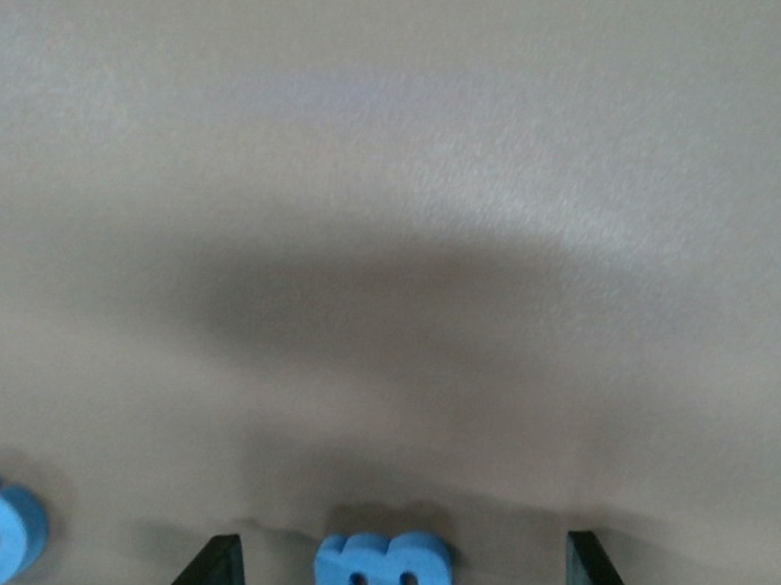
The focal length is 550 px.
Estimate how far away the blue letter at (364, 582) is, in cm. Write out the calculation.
Real size ≈ 3.7 cm
Opposite edges: (315, 584), (453, 579)
Size in pixels = √((453 − 315)² + (584 − 579)²) = 138 px
Distance from the camera = focal length × real size ÷ size in pixels = 550 × 3.7 ÷ 138 = 14.7 cm
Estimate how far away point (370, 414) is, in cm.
14.4
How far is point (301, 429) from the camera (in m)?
0.15
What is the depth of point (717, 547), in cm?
14.4
